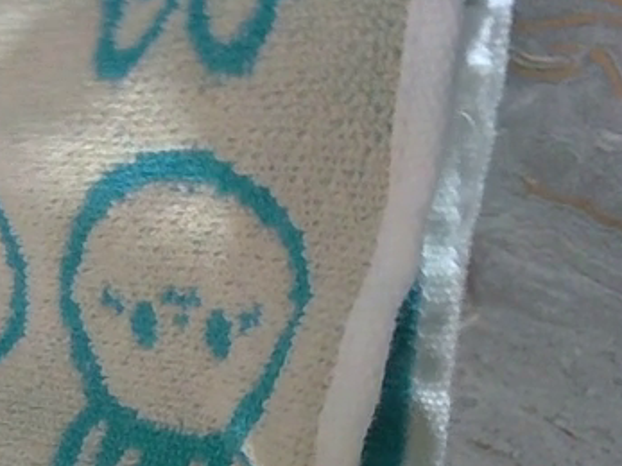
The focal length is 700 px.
Report the point-to-point distance between pixel <144, 278> and pixel <438, 312>. (in cm)
roughly 5 cm
I need to know if pixel <438, 312> is closer than 6.8 cm to the camera. (yes/no)
no
Given 7 cm, is pixel <208, 411> nearer the camera than that? (yes/no)
no
Distance, pixel <361, 189> to pixel <325, 395>? (in cm)
roughly 3 cm
what depth is pixel <382, 40> at
(in cm)
roughly 10 cm
